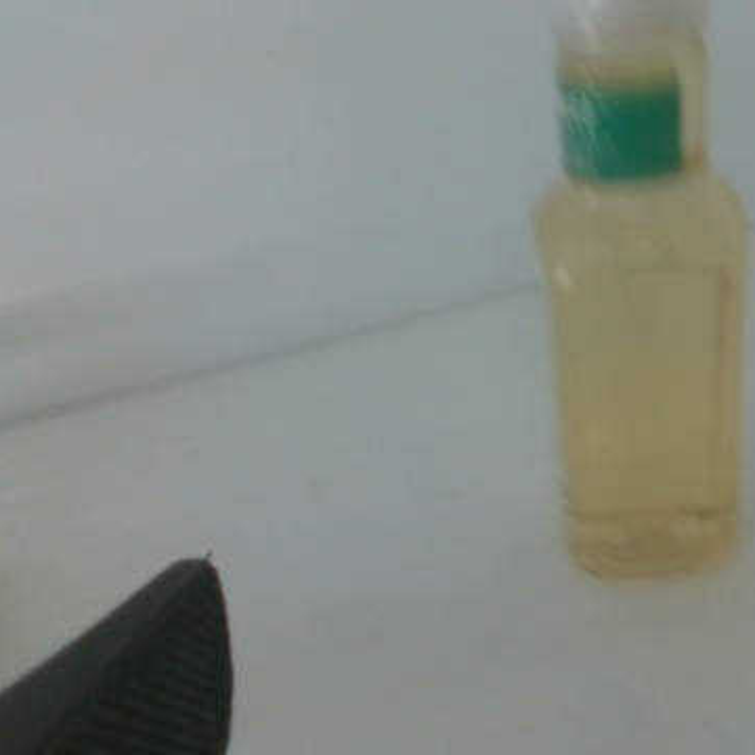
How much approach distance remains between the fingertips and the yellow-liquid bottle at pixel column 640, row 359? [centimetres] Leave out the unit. 16.6
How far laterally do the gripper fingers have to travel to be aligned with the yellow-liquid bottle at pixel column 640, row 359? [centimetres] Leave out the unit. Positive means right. +4.3
